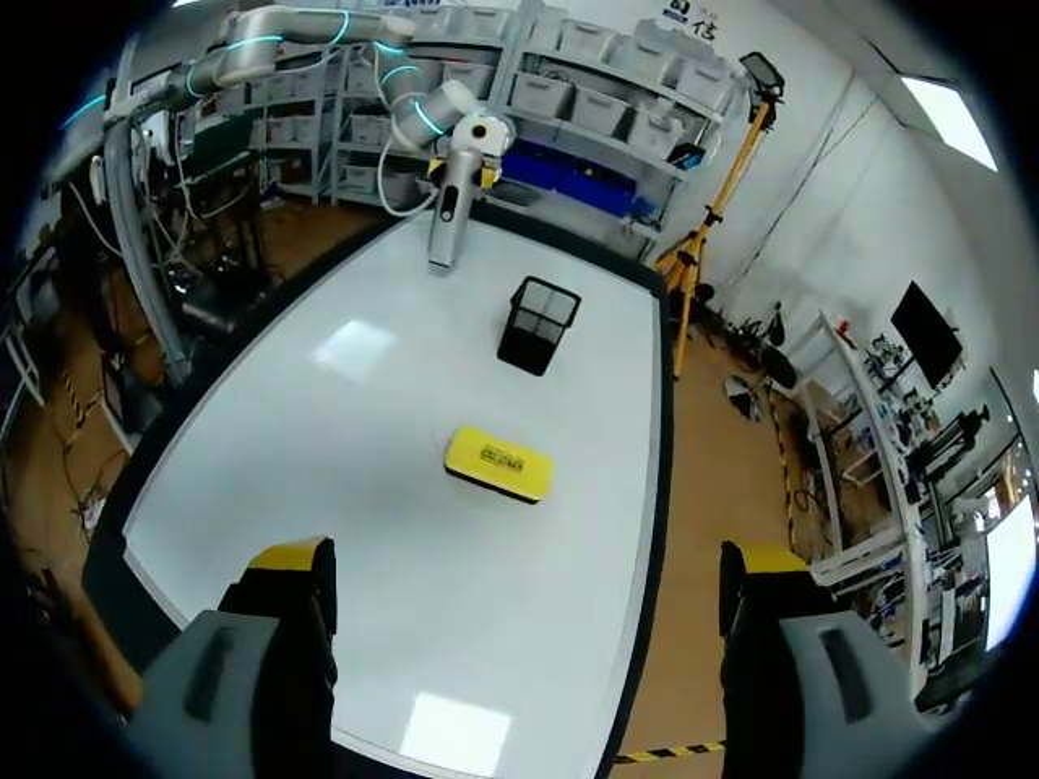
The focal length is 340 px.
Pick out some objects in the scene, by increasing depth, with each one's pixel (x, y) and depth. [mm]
1. white workbench: [481, 632], 259 mm
2. yellow whiteboard eraser: [476, 456], 344 mm
3. black mesh pen holder: [517, 349], 448 mm
4. metal storage shelf: [617, 145], 1441 mm
5. blue storage bin: [603, 189], 1585 mm
6. gray storage bin: [367, 130], 1624 mm
7. yellow tripod: [681, 265], 1802 mm
8. gray storage bin: [356, 179], 1965 mm

